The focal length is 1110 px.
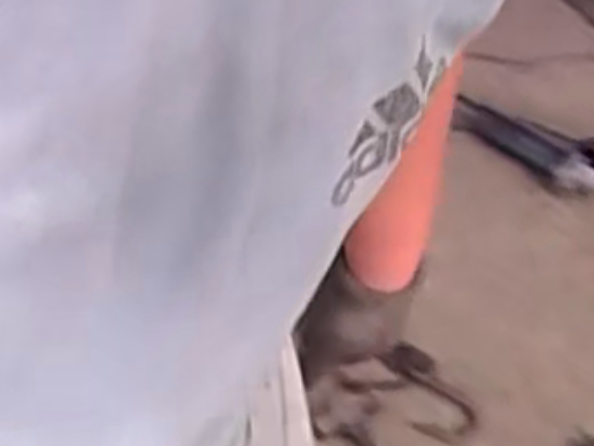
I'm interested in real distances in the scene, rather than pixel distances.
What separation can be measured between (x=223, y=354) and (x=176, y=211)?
8.5 centimetres

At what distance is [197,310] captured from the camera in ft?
1.146

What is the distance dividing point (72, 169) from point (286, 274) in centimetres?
11.1

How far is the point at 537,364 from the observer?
1.917 m

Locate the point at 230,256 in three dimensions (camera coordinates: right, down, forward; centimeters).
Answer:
(-2.0, 1.0, 33.6)

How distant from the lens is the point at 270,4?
284 millimetres

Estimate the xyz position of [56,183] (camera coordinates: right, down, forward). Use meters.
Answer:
(-0.061, -0.010, 0.280)

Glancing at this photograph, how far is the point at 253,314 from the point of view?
1.223 feet

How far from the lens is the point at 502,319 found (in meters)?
1.961

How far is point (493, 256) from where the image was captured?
6.651ft

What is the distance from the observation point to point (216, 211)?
12.48 inches

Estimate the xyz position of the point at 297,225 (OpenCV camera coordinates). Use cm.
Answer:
(0.0, 0.1, 35.5)

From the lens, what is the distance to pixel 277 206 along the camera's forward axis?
1.099 feet

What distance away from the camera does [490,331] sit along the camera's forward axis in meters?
1.937
